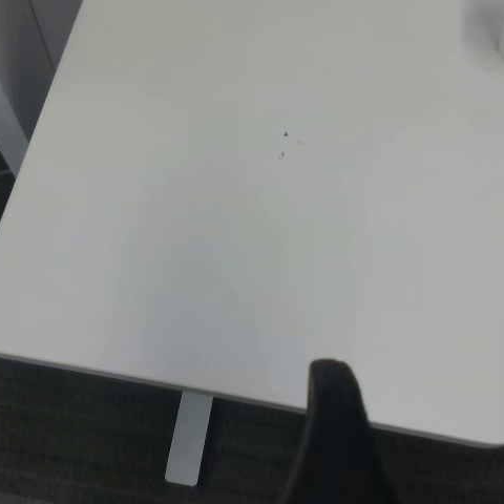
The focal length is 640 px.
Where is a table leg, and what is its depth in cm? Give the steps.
Position in the image: (191, 435)
Edges: (172, 435), (205, 442)
Apparent size = √((205 - 172)² + (442 - 435)²) = 34 px
True size ≈ 7.2 cm
Depth = focal length × true size / apparent size = 640 × 7.2 / 34 = 135.5 cm
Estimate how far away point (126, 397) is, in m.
1.431
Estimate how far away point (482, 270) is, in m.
0.509
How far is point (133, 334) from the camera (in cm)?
49.2
